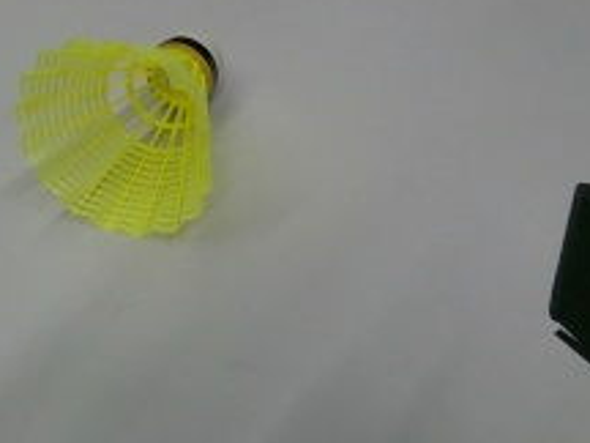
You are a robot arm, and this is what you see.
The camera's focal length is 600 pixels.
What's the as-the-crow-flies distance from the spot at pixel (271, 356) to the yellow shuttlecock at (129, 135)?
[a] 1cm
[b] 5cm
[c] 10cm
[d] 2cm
c
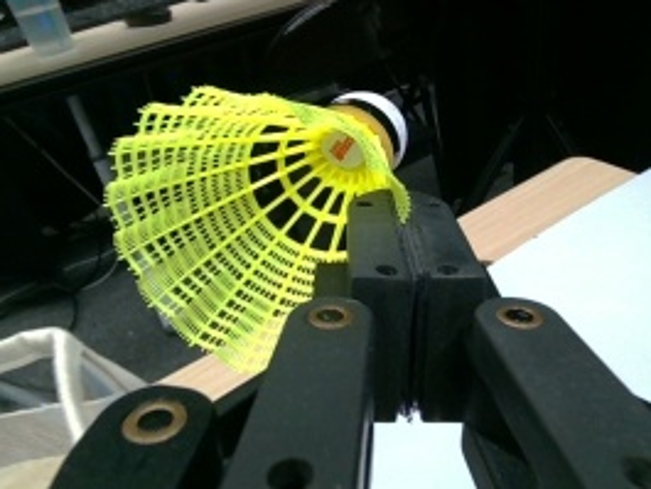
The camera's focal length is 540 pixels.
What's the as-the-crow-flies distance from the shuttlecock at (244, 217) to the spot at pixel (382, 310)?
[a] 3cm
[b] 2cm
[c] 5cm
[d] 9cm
d
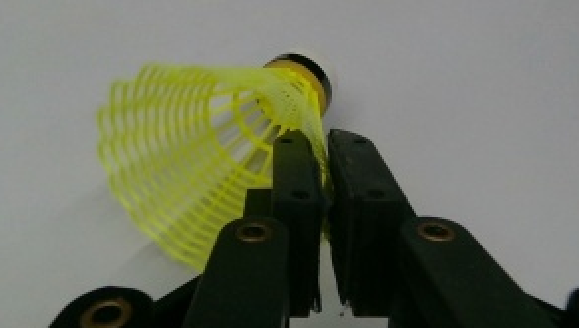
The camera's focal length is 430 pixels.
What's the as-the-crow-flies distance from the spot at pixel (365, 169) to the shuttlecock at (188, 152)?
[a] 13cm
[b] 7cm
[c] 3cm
b
